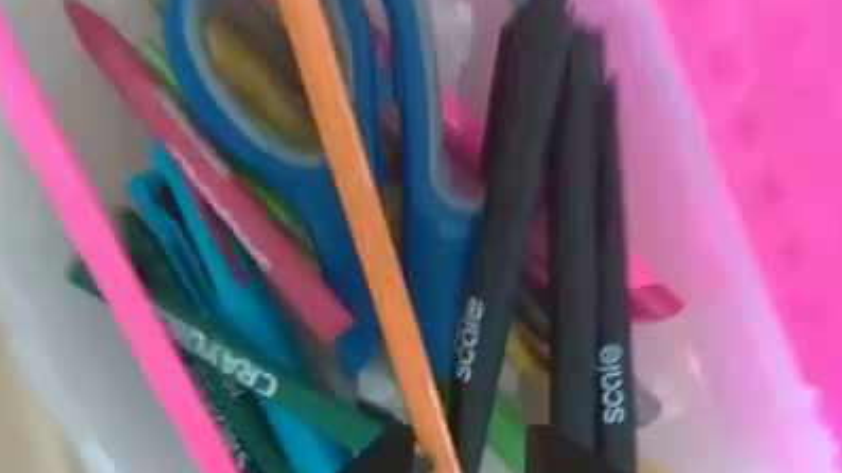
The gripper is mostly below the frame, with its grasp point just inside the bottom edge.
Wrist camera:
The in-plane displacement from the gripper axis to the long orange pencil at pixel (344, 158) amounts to 2.1 cm to the left and 4.2 cm up.
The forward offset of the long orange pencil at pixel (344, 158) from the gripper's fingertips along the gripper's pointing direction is 3.0 cm.
